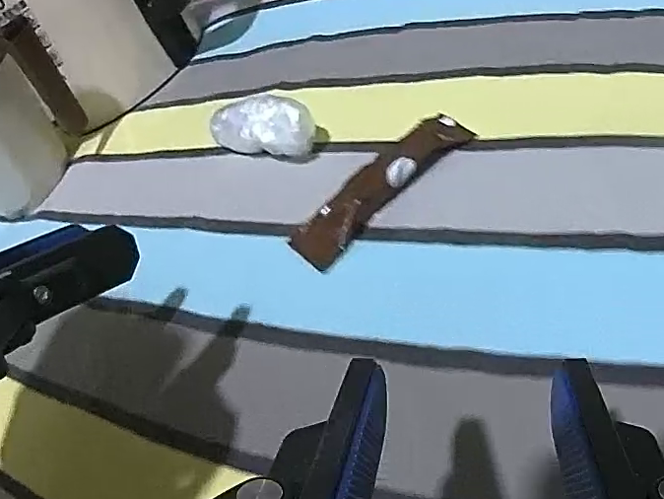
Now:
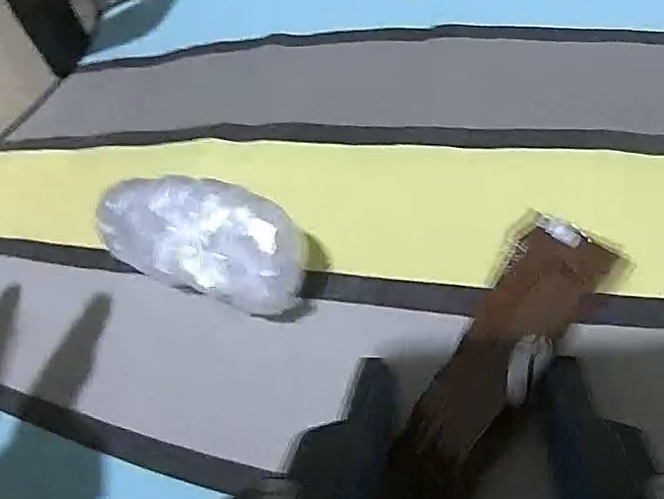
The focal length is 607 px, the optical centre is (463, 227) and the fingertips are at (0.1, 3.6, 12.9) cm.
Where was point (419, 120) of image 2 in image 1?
[386, 72]
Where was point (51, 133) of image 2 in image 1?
[174, 98]
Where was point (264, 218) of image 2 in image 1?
[295, 107]
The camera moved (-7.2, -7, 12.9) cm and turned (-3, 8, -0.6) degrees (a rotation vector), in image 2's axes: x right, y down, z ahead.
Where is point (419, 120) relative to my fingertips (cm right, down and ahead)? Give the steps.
Same point in image 1: (386, 72)
Lens distortion: small
With the camera's turn undone = (386, 72) rotated by (3, -8, 0.6) degrees = (298, 31)
Shift in x = 298 - 419 = -121 px
Pixels from centre = 298 - 463 = -165 px
Depth = (focal length × move right - pixels from centre × move ahead) / shift = (607 × (-7.2) - (-165) × 12.9) / (-121) = (-4370.4 - (-2128.5)) / (-121) = -2241.9 / (-121) = 18.5 cm
Right of the camera = (x - centre x) × depth / focal length = (419 - 463) × 18.5 / 607 = -1.3 cm
Down from the camera = (y - centre y) × depth / focal length = (120 - 227) × 18.5 / 607 = -3.3 cm
Offset = (right, down, depth) - fingertips = (-1.3, -3.3, 18.5) - (0.1, 3.6, 12.9) = (-1.4, -6.9, 5.6) cm
Between the fingers? no
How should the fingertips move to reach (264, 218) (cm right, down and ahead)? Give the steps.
Same point in image 1: (295, 107)
Lens distortion: small
With the camera's turn undone = (295, 107) rotated by (3, -8, 0.6) degrees = (198, 64)
Shift in y = 64 - 218 = -154 px
Pixels from centre = 64 - 227 = -163 px
Depth = (focal length × move down - pixels from centre × move ahead) / shift = (607 × (-7) - (-163) × 12.9) / (-154) = (-4249 - (-2102.7)) / (-154) = -2146.3 / (-154) = 13.9 cm
Right of the camera ≈ -4.8 cm
Down from the camera ≈ -0.2 cm
Offset = (right, down, depth) - fingertips = (-4.8, -0.2, 13.9) - (0.1, 3.6, 12.9) = (-4.9, -3.8, 1.0) cm
Between the fingers? no
